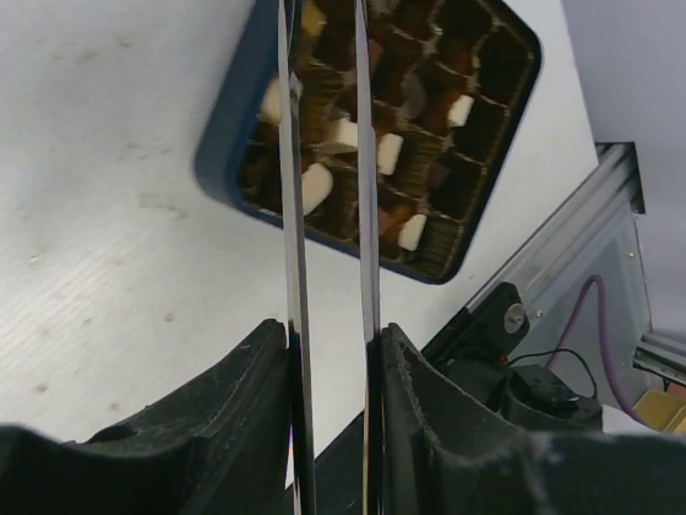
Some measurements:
closer one? point 644,381 / point 65,254 point 65,254
What is the depth value of point 539,90? 45.7 cm
Length of the straight line joining point 461,26 and point 65,254? 27.9 cm
If you stretched a string from point 644,381 straight to point 163,83, how long would it be? 72.5 cm
